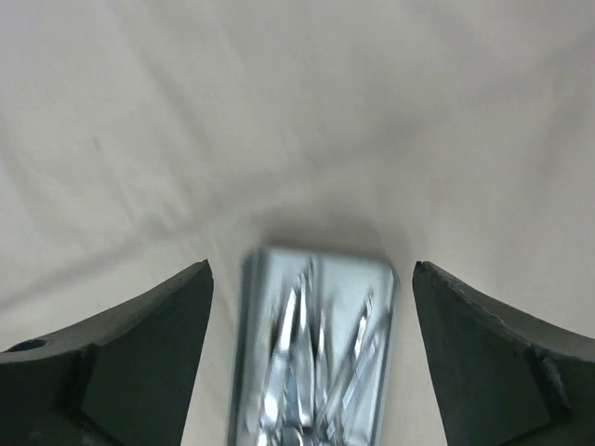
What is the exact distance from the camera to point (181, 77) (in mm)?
241

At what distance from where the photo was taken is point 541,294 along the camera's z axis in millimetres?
222

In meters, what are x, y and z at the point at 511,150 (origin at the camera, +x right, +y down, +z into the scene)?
(0.119, -0.040, 0.218)

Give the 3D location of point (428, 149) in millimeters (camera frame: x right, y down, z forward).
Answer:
(74, -42, 224)

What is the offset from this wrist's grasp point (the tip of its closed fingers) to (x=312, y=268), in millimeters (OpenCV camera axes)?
(4, 10, 91)

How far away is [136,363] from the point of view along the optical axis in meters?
0.089

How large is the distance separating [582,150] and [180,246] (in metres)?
0.238

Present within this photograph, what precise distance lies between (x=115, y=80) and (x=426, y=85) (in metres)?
0.184

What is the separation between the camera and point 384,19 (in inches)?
8.73

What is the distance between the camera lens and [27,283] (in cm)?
27.0

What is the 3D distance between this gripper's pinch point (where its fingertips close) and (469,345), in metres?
0.067

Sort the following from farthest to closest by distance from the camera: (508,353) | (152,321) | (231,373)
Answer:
(231,373)
(152,321)
(508,353)

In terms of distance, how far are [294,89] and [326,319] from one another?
13.7 centimetres

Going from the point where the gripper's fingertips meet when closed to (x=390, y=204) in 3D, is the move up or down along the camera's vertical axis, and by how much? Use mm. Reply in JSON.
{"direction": "up", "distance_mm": 28}

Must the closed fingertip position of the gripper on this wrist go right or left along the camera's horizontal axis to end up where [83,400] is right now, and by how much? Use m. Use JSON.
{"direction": "left", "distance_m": 0.042}

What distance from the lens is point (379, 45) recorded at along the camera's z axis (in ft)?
0.733

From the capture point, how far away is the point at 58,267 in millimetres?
265

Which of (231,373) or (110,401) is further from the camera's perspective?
(231,373)

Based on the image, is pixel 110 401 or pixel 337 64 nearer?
pixel 110 401

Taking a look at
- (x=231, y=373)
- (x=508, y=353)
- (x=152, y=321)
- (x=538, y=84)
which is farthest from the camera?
(x=231, y=373)

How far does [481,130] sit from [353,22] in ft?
0.307

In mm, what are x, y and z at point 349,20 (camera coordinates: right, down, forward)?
(29, -114, 225)

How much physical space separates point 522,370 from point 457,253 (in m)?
0.166

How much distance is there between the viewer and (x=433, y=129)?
22.3 cm

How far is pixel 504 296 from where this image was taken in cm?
22.5

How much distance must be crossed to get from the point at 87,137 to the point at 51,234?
0.068m

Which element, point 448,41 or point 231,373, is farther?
point 231,373
